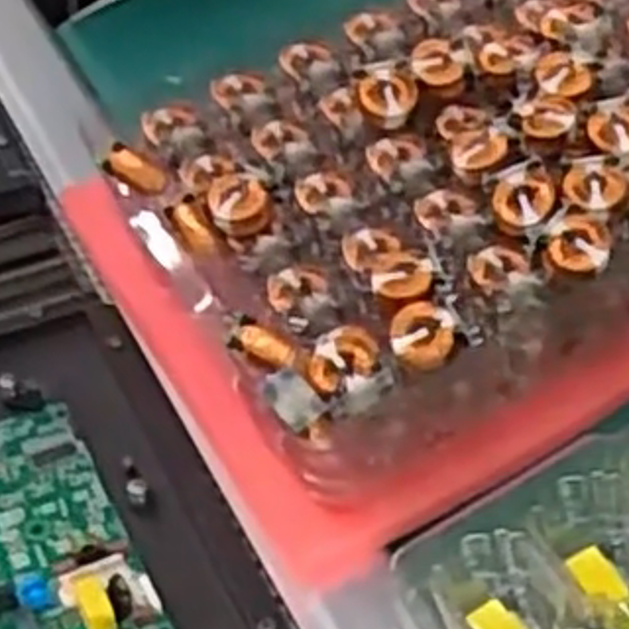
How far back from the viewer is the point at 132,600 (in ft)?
1.450

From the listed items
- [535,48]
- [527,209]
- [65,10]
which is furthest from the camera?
[65,10]

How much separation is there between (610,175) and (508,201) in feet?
0.122

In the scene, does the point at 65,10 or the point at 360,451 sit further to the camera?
the point at 65,10

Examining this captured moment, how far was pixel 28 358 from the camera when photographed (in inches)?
21.13

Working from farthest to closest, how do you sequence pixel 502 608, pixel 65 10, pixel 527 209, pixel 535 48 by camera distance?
pixel 65 10
pixel 535 48
pixel 527 209
pixel 502 608

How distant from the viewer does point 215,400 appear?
50.4 centimetres

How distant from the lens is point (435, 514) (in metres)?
0.444

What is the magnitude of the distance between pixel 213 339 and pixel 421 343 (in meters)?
0.125

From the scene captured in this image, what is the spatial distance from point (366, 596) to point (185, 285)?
0.149m

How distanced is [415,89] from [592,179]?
0.081 metres

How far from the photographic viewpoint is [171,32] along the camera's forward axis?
2.196 ft

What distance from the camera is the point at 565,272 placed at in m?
0.422

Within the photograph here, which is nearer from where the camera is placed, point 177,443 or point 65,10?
point 177,443

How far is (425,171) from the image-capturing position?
0.465 metres

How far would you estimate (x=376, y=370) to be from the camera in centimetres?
40.7

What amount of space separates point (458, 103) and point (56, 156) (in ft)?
0.663

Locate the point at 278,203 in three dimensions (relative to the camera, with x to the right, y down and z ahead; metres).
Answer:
(-0.013, -0.040, 0.456)

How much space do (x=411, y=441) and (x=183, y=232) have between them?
11.1cm

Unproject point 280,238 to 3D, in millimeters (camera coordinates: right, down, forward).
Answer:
(-12, -27, 458)

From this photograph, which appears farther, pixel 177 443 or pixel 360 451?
pixel 177 443

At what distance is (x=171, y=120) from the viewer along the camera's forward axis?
0.495m

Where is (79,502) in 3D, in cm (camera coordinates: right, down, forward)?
(-9.0, 7.2, 48.1)
